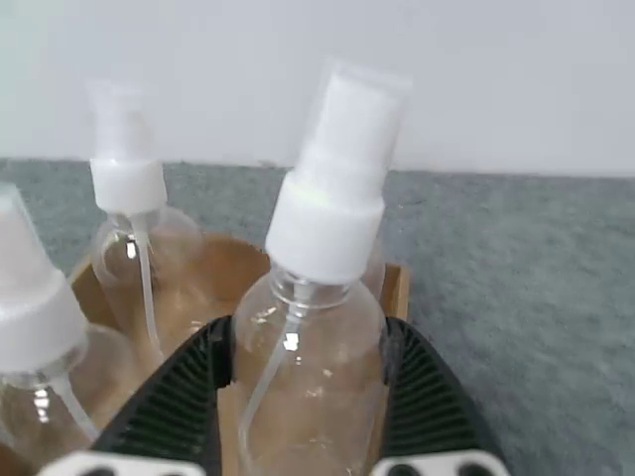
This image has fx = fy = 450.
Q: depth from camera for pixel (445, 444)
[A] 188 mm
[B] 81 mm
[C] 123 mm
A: [B] 81 mm
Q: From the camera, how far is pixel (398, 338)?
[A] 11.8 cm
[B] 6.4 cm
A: [A] 11.8 cm
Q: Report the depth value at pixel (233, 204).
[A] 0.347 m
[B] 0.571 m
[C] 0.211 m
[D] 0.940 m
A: [A] 0.347 m
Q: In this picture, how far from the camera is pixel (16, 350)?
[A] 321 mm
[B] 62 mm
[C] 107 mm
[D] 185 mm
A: [C] 107 mm
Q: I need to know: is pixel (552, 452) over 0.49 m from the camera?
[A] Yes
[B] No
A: [B] No
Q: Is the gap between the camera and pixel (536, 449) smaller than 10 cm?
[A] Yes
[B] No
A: [B] No
